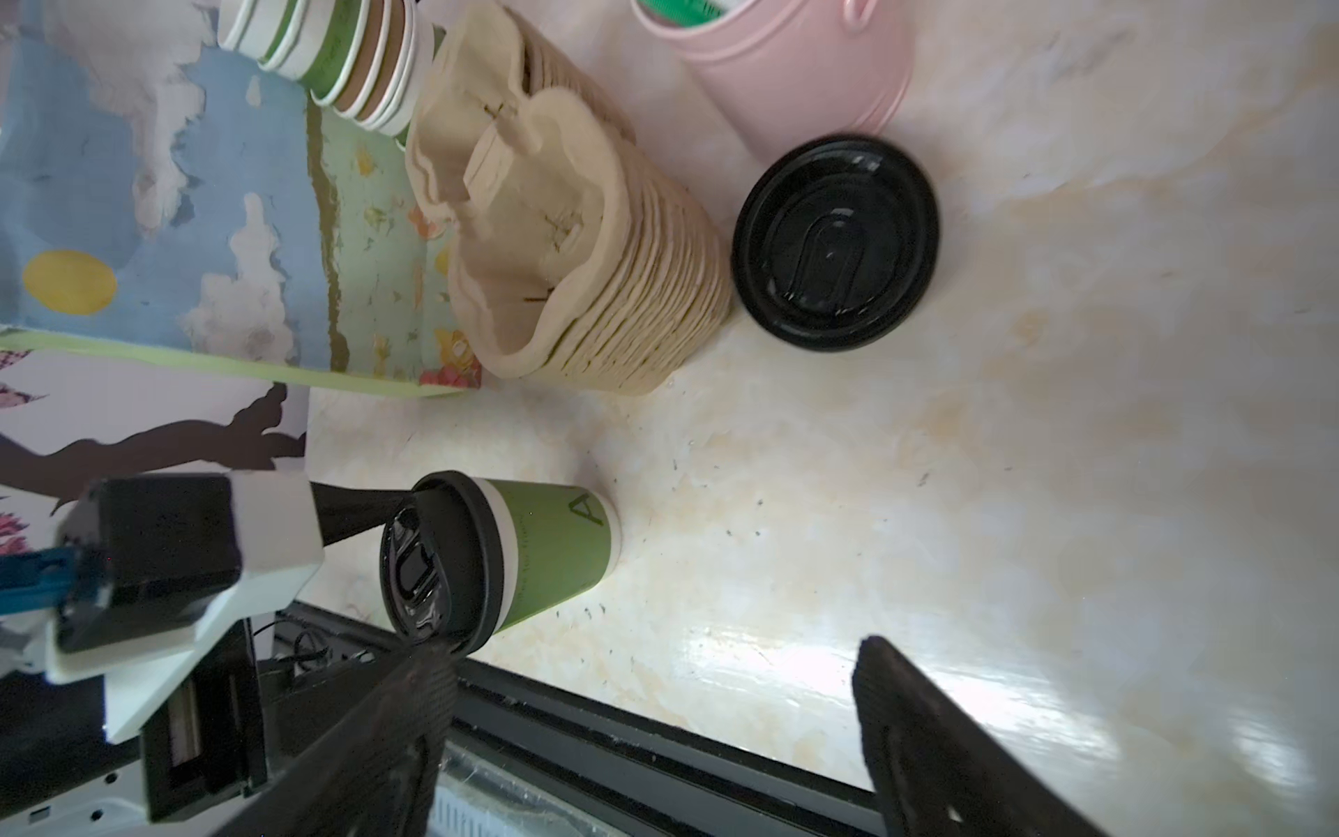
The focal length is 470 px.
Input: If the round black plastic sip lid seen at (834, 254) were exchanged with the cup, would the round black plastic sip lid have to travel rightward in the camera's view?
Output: No.
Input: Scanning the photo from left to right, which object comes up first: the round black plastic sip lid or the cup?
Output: The cup.
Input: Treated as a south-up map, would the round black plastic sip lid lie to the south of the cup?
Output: Yes.
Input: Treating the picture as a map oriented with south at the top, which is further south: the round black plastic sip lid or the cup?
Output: The round black plastic sip lid.
